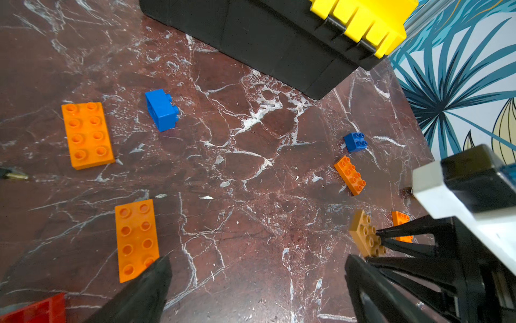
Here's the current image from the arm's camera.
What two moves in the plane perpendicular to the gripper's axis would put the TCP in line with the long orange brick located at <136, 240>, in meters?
left: 0.114 m; down: 0.052 m

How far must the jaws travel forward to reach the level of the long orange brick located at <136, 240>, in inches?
2.3 in

